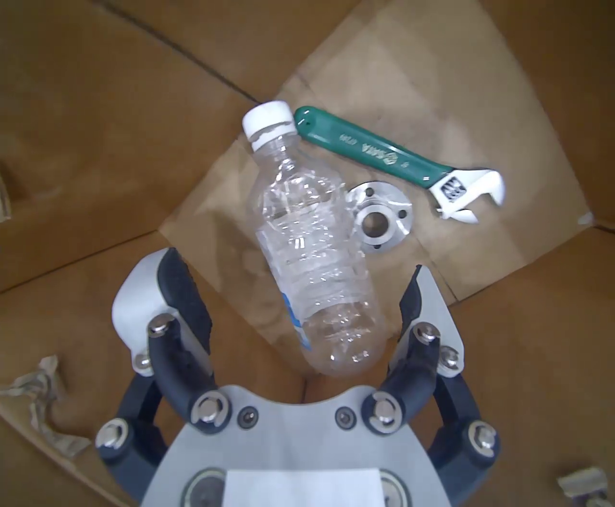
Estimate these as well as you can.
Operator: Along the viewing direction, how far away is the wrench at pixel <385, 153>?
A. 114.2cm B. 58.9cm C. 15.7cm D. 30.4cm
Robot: C
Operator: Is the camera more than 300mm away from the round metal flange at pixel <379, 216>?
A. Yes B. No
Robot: B
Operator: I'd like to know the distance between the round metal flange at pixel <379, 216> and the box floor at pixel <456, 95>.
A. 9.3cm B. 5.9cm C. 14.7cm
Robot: A
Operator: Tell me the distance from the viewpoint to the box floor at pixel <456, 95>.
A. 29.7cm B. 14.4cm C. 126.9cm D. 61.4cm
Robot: B
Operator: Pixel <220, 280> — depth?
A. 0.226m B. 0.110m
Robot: A
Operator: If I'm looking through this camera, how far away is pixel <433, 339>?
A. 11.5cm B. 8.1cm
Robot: B
